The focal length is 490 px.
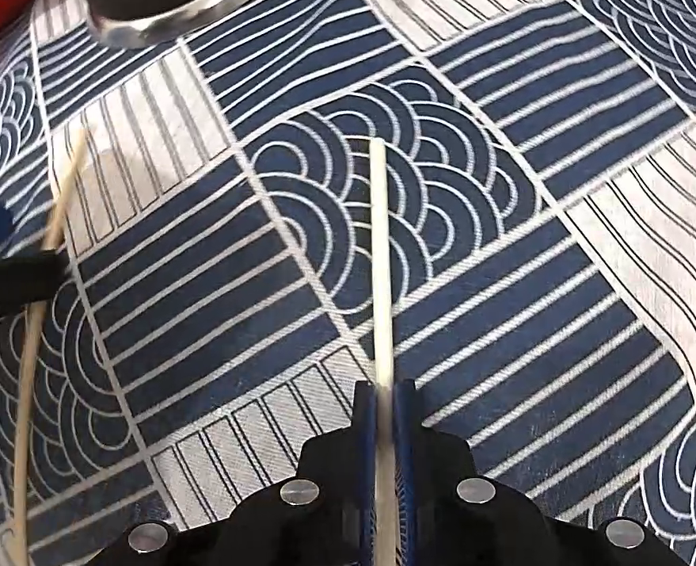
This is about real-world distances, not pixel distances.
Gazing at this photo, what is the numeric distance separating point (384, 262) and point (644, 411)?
8.8 centimetres

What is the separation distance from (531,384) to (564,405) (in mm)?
11

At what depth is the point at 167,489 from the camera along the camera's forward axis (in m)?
0.133

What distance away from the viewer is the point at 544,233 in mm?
137

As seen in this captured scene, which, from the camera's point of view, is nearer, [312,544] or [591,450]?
[312,544]

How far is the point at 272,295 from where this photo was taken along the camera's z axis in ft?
0.478

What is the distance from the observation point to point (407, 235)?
14.4 centimetres

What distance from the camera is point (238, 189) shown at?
6.24 inches

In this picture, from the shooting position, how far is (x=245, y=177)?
159mm

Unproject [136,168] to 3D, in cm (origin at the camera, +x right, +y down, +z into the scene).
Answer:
(-8.1, -4.3, 17.0)

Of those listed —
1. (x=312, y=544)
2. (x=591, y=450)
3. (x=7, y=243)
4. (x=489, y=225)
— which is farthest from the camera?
(x=7, y=243)

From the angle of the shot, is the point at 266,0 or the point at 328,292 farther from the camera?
the point at 266,0

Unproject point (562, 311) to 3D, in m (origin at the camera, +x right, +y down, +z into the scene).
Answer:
(0.061, 0.008, 0.130)

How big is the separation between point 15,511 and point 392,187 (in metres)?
0.183

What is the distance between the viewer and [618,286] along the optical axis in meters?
0.129

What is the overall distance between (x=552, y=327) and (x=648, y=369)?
0.033m

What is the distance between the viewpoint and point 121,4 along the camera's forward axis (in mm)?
177
